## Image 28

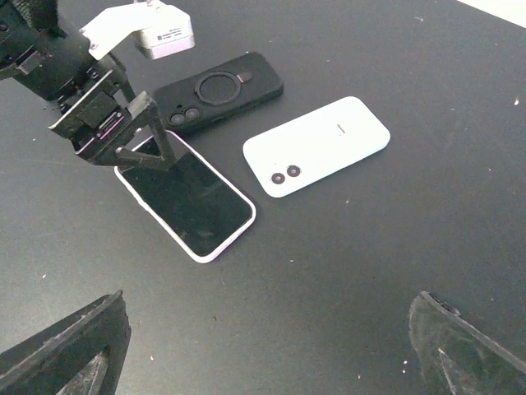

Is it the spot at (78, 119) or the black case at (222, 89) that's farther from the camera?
The black case at (222, 89), by depth.
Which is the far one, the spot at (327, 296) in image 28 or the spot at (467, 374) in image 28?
That would be the spot at (327, 296) in image 28.
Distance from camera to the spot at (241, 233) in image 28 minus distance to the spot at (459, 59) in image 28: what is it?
Approximately -10.3 cm.
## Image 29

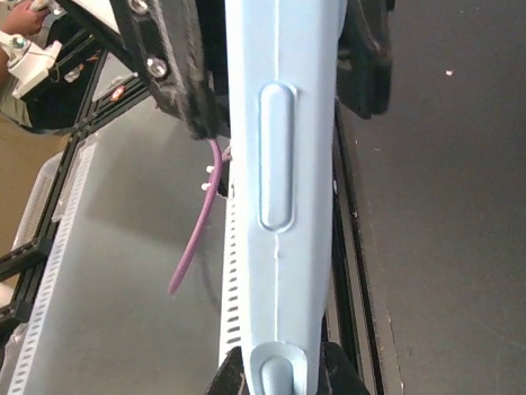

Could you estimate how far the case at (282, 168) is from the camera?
About 5.4 cm from the camera.
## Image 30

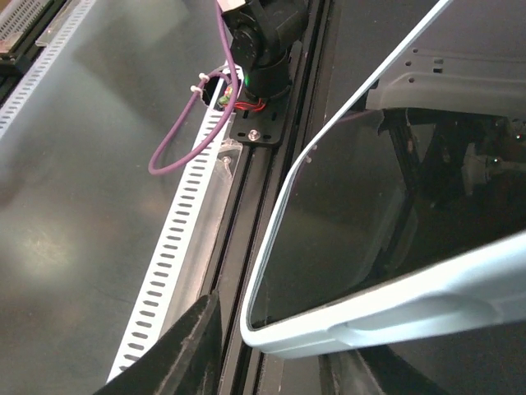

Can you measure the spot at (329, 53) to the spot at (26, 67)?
I'd say 55.5 cm.
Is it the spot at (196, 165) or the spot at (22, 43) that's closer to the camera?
The spot at (196, 165) is closer to the camera.
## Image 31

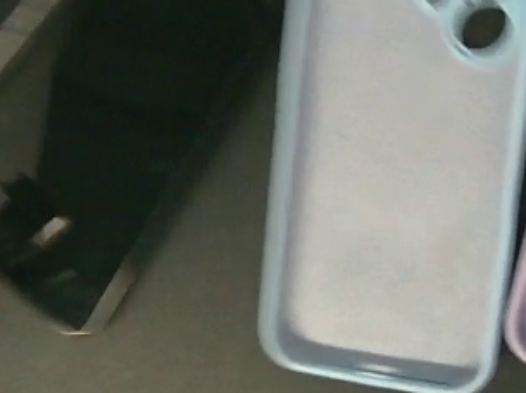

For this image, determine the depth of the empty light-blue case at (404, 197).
22.0 cm, roughly.
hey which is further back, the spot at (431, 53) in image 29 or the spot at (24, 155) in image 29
The spot at (24, 155) in image 29 lies farther out.
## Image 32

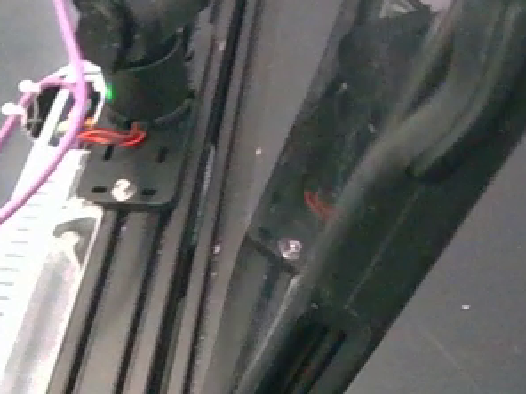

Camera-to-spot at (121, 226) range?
47.4 cm.
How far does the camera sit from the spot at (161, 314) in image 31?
Looks like 25.4 cm.
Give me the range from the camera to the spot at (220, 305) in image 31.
Depth: 24.6 cm.
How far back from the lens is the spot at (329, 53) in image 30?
That's 49.7 cm.
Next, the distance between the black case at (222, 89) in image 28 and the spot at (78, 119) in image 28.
About 19.5 cm apart.
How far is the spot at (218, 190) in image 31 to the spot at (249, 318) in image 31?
4.7 cm
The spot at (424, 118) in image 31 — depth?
Roughly 21.7 cm.
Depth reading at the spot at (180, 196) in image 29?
I'd estimate 61.0 cm.
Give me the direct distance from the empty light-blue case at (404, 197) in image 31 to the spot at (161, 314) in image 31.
I get 10.1 cm.
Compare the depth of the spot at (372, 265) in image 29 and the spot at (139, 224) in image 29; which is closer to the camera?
It's the spot at (372, 265) in image 29.
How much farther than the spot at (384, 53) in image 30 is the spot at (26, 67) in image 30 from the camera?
Roughly 11.9 cm.
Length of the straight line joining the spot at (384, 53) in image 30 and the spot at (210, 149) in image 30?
My estimate is 29.8 cm.
